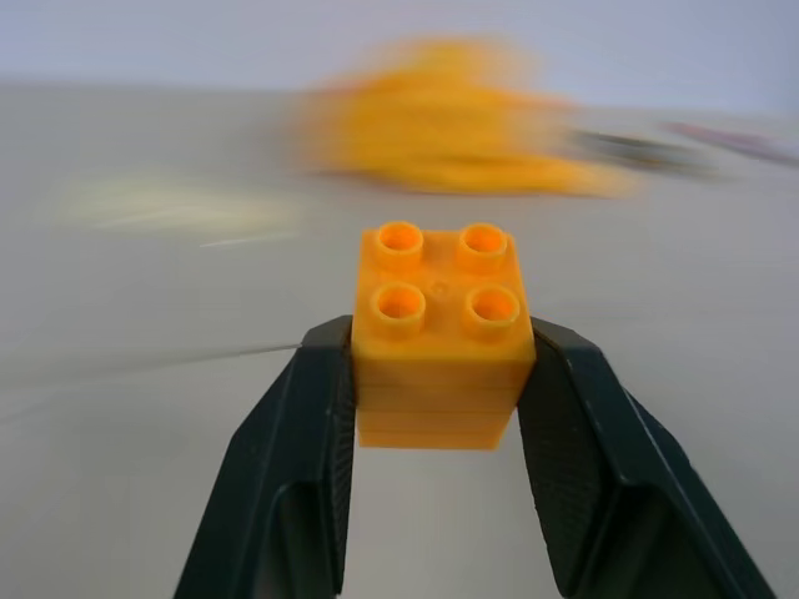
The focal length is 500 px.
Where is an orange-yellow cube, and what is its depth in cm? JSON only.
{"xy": [440, 335], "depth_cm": 8.4}
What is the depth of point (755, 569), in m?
0.055
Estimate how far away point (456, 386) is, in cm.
8.7
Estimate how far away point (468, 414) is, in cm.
9.5
